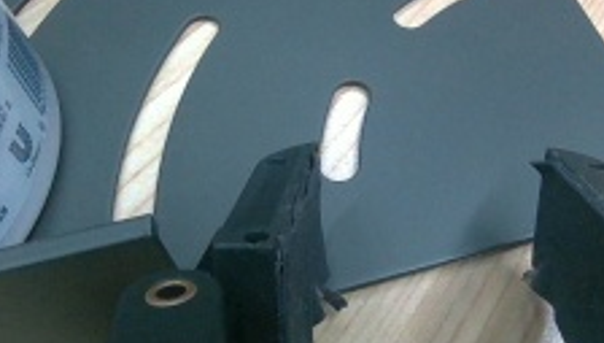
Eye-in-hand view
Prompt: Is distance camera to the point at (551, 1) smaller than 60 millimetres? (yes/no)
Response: No.

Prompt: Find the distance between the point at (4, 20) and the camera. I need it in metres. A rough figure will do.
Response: 0.11 metres.

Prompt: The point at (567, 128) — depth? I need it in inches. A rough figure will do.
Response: 5 inches.

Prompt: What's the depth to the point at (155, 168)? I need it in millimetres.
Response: 124 millimetres.

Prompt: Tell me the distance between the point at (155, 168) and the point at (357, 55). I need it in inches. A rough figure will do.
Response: 2 inches.

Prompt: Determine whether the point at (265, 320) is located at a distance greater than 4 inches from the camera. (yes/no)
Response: No.

